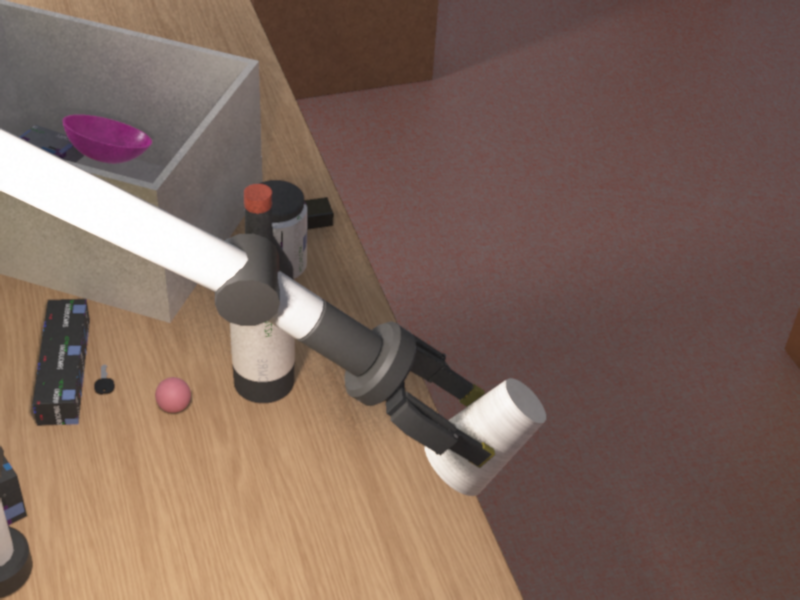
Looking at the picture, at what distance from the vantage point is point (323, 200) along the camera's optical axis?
1.820 meters

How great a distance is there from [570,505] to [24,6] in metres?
1.408

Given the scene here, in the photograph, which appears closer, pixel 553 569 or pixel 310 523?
pixel 310 523

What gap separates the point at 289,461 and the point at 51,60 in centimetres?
72.5

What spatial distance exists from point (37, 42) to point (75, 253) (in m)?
0.370

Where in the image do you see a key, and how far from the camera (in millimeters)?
[104,383], 1577 millimeters

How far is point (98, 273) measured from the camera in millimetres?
1647

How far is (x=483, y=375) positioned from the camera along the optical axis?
278.9 centimetres

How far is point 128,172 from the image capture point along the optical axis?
188.1cm

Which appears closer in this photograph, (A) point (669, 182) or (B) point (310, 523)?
(B) point (310, 523)

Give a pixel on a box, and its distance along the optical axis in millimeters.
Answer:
[61,362], 1550 millimeters

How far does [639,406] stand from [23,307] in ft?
4.880

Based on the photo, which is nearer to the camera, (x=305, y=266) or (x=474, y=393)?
(x=474, y=393)

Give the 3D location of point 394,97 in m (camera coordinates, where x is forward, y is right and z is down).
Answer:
(3.537, -0.015, -0.559)

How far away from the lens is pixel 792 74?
3.721 m

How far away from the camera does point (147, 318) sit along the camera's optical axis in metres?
1.668

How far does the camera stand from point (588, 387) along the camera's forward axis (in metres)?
2.779

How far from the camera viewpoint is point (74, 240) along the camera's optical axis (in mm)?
1621

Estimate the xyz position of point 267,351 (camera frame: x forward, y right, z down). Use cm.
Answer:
(150.9, -15.6, 6.1)
